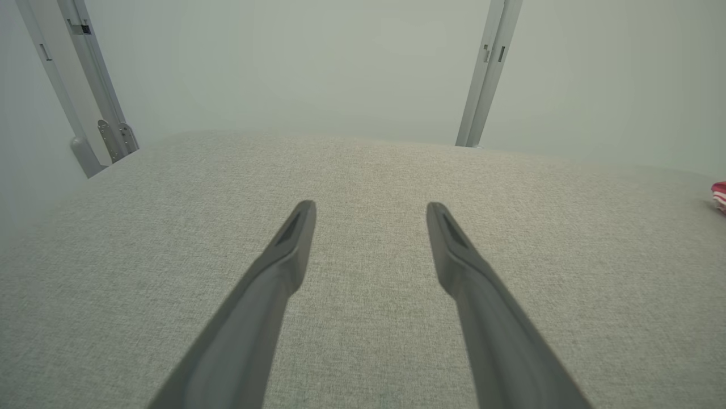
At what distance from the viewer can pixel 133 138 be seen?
799 millimetres

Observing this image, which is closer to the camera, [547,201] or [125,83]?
[547,201]

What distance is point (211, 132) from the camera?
46.5 cm

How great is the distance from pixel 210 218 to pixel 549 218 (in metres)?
0.350

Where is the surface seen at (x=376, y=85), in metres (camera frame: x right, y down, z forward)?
(0.038, -0.286, 0.710)

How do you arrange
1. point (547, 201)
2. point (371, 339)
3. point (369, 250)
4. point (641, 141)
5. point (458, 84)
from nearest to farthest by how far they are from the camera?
point (371, 339)
point (369, 250)
point (547, 201)
point (458, 84)
point (641, 141)

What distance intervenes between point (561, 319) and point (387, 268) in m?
0.134

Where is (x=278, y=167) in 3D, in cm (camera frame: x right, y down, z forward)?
(-10.7, -3.7, 35.2)

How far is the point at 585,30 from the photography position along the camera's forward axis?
62.1 cm

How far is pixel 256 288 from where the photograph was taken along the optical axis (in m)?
0.069

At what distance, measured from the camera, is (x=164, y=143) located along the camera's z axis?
43.2cm

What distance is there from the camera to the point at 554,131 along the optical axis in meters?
0.759

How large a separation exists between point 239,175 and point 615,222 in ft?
1.422

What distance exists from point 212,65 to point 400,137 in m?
0.523

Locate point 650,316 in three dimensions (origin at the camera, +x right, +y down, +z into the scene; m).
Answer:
(0.227, 0.095, 0.205)

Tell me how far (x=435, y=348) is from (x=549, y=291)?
0.111m

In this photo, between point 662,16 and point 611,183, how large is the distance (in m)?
0.573

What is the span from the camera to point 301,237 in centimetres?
8.6

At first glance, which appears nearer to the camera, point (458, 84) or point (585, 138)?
point (458, 84)

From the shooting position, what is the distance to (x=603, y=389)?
166 millimetres

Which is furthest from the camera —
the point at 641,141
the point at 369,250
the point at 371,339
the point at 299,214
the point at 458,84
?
the point at 641,141

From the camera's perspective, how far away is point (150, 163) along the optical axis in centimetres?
36.1

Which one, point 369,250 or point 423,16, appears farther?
point 423,16
